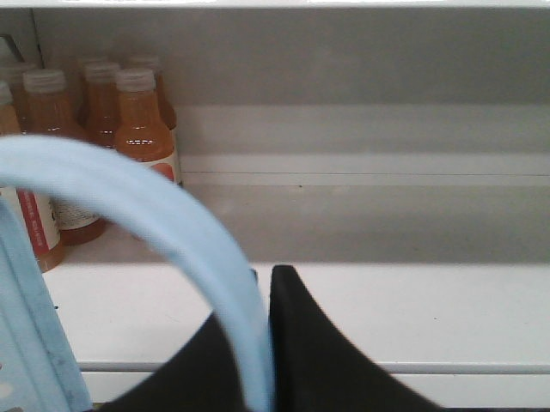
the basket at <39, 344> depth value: 16 centimetres
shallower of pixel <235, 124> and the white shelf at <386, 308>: the white shelf at <386, 308>
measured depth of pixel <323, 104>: 62 centimetres
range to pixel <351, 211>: 58 centimetres
